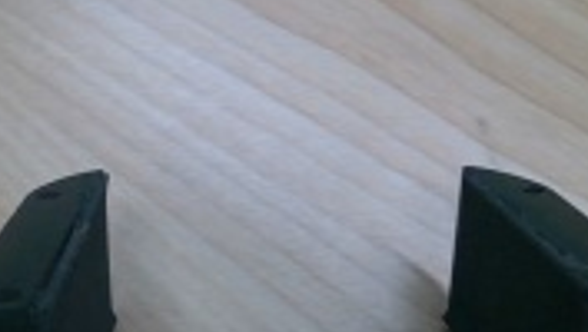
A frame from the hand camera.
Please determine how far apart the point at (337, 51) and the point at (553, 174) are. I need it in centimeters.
About 4.3 cm
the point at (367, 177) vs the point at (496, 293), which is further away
The point at (367, 177)
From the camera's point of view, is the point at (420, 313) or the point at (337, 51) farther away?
The point at (337, 51)
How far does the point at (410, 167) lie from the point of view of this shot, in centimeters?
About 12.4 cm
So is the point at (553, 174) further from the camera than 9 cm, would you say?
Yes
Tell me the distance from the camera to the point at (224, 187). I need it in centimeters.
About 11.9 cm
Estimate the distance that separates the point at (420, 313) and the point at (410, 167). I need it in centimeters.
About 2.6 cm
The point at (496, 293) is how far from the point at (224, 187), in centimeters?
About 5.1 cm
